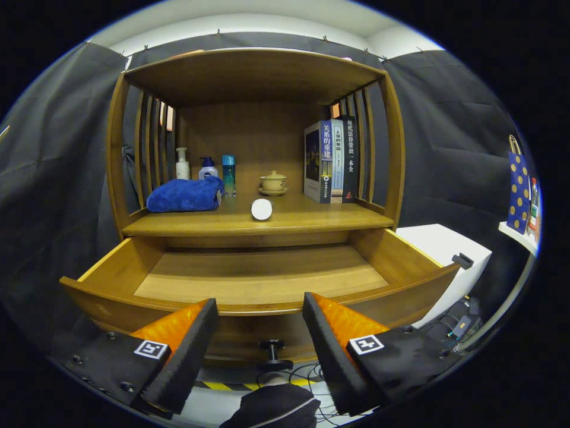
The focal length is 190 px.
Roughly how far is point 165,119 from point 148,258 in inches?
18.67

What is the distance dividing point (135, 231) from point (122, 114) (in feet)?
0.88

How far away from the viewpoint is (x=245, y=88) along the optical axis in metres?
0.43

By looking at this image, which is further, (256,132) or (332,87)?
(256,132)

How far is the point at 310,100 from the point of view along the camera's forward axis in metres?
0.55

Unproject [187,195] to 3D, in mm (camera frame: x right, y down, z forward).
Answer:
(-217, -50, 395)

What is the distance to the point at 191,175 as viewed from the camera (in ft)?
1.95

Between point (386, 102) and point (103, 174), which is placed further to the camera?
point (103, 174)

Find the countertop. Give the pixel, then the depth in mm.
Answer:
(325, 217), 390 mm

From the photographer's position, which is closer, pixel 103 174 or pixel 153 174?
pixel 153 174

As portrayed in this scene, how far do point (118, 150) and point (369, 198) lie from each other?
1.838 ft

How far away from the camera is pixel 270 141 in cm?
60.8

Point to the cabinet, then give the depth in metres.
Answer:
(253, 178), 0.636 metres

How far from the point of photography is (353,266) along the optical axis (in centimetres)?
42.9

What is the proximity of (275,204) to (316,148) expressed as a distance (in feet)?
0.67

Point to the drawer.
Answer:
(259, 279)

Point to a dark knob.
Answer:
[272,346]

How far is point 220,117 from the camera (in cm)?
55.4

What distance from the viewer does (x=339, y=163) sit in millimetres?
467

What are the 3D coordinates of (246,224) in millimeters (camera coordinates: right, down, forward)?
(-69, 21, 345)

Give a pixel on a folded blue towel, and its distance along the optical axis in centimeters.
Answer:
(185,195), 39.5 centimeters

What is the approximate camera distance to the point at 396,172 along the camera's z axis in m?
0.33
